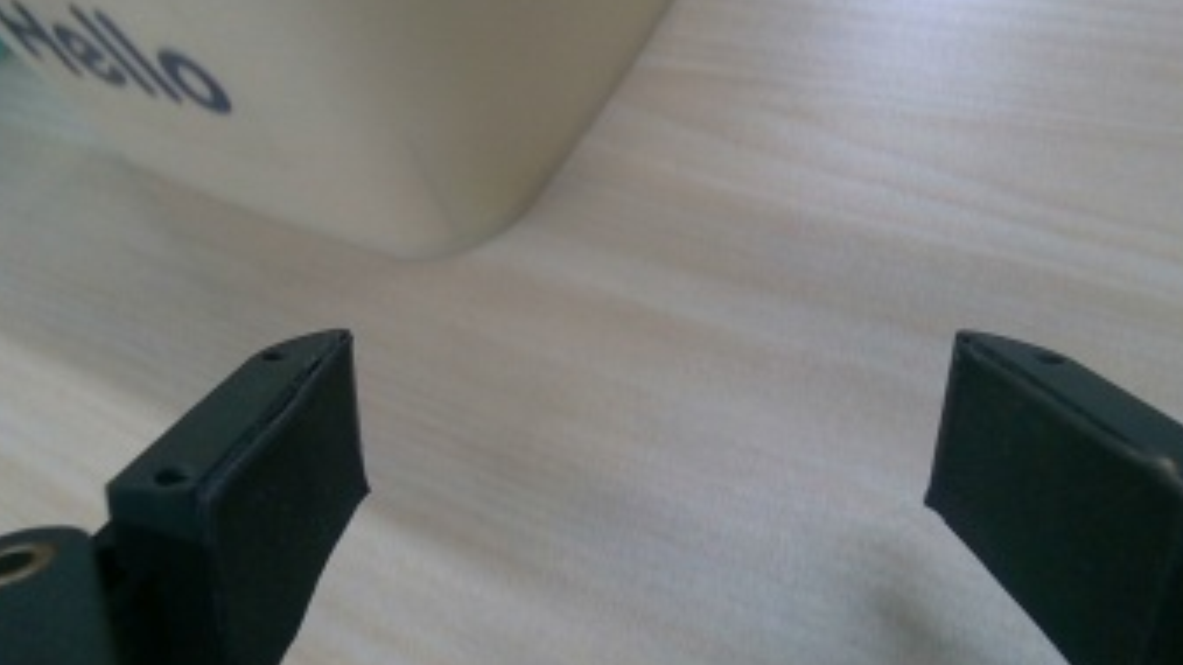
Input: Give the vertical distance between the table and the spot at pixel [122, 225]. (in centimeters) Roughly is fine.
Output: 0
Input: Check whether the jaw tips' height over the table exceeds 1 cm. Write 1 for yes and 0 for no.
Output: 1.
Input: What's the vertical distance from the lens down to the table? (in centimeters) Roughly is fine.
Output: 13
